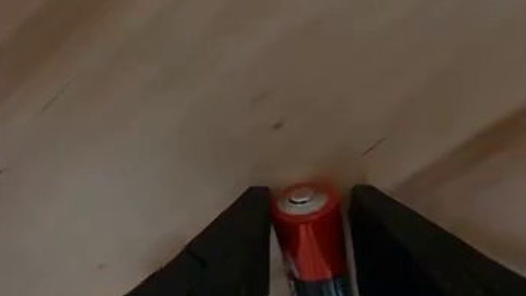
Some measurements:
How far is the battery from my fingertips?
[A] 38 mm
[B] 18 mm
Answer: [B] 18 mm
